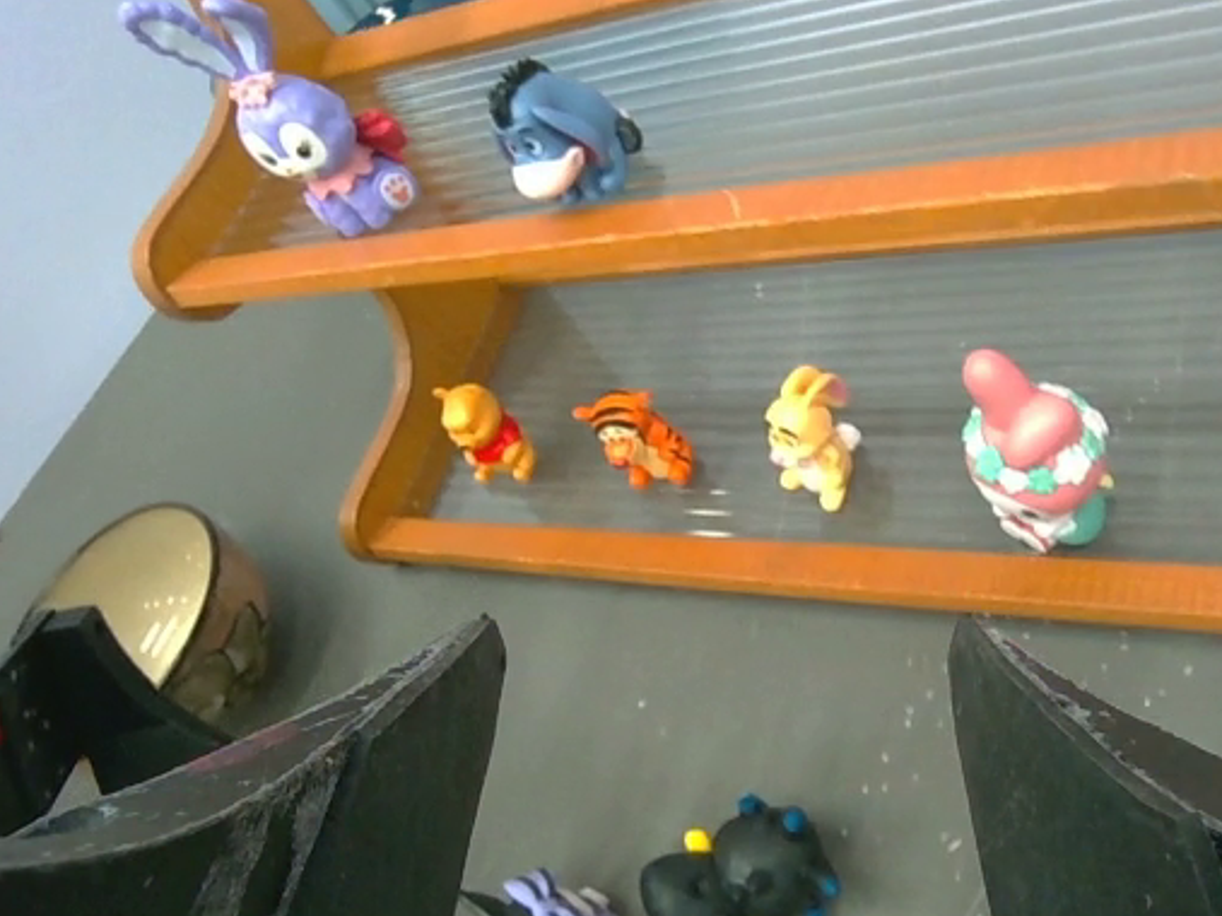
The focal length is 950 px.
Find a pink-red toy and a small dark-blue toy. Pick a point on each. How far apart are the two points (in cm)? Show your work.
Pink-red toy: at (1035, 442), depth ≈ 27.5 cm
Small dark-blue toy: at (565, 141), depth ≈ 26.5 cm
Offset across the image ≈ 15.9 cm
Depth offset = 27.5 − 26.5 = 1.0 cm
Distance = √(offset across the image² + depth offset²) = √(15.9² + 1.0²) = 15.9 cm
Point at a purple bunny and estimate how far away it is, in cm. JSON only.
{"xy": [297, 128], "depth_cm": 29.2}
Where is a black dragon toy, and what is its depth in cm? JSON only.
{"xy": [719, 900], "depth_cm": 29.2}
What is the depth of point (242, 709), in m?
0.451
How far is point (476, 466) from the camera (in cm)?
42.7
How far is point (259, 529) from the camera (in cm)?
52.5
